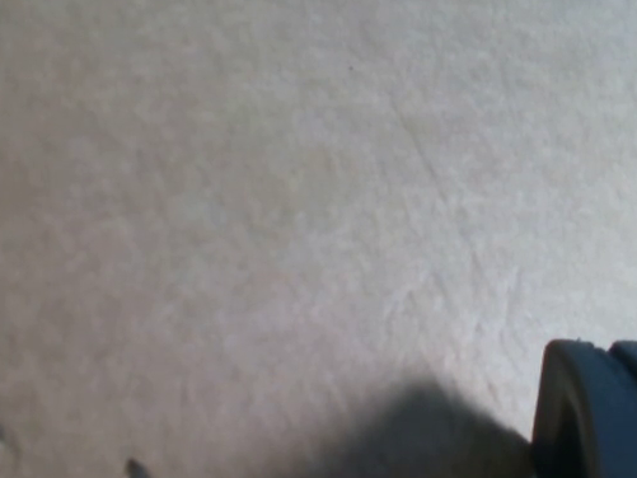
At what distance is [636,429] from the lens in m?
0.089

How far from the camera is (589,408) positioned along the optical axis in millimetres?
93

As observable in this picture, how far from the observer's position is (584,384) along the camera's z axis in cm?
9.9

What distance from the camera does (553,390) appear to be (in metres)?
0.106

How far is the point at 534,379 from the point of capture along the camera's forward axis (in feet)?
0.430

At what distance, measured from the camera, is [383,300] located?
12.0 cm
